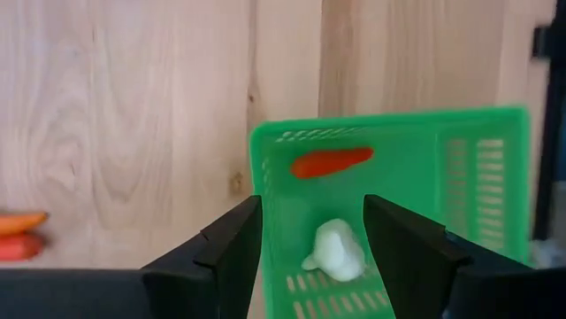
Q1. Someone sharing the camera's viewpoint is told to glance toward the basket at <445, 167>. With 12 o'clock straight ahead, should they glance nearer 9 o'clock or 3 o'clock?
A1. 3 o'clock.

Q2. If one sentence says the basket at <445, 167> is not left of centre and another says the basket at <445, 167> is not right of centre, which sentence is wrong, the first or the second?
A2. The second.

